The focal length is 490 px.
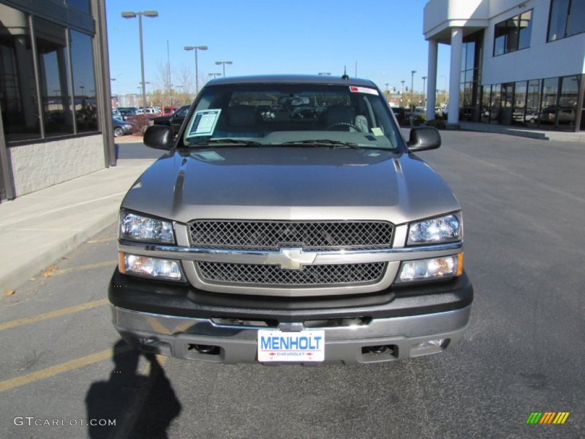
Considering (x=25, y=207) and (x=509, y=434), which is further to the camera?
(x=25, y=207)

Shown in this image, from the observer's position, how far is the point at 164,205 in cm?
265

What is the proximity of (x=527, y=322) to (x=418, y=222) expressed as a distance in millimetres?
1875

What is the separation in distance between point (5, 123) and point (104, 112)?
445 cm

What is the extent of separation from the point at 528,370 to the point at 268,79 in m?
3.08

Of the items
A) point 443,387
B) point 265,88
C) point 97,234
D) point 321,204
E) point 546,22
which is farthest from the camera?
point 546,22

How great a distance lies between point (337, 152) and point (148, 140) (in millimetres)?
1586

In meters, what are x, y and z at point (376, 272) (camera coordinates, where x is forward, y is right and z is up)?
(2.58, 0.44, -0.28)

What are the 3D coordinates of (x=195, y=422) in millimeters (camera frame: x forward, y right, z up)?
(2684, -529, -1109)

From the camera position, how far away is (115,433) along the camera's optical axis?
2.60m

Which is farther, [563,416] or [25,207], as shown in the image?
[25,207]

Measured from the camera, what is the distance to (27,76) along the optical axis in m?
8.81

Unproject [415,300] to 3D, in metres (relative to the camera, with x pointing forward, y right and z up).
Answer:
(2.53, 0.63, -0.42)

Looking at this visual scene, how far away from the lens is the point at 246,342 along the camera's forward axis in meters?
2.46

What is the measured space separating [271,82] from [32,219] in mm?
4427

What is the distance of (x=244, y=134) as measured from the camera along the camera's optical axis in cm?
394

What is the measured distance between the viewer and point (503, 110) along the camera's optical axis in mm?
30625

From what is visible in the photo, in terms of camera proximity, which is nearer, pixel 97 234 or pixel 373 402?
pixel 373 402

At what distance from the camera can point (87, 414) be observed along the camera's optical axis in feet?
9.07

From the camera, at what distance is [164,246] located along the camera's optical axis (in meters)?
2.60

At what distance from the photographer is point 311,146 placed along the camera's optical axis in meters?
3.71

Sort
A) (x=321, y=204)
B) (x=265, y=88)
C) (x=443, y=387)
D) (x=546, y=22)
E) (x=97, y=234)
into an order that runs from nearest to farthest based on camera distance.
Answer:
(x=321, y=204), (x=443, y=387), (x=265, y=88), (x=97, y=234), (x=546, y=22)

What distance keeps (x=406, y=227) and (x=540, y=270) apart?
323cm
